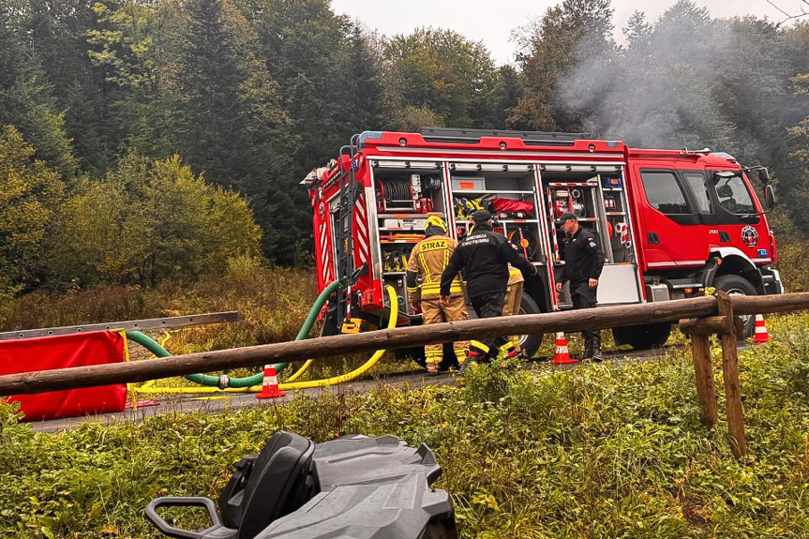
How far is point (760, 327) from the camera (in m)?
8.852
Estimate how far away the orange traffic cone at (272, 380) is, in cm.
646.5
